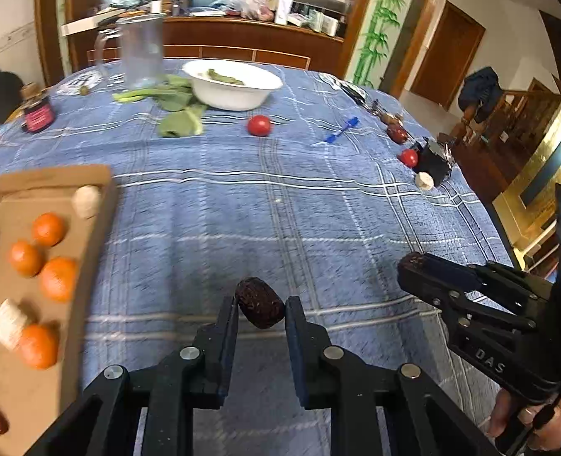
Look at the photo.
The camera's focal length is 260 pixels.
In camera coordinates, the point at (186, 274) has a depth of 18.8 cm.
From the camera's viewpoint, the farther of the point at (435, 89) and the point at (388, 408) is the point at (435, 89).
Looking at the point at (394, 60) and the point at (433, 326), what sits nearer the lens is the point at (433, 326).
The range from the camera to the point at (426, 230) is 28.6 cm.
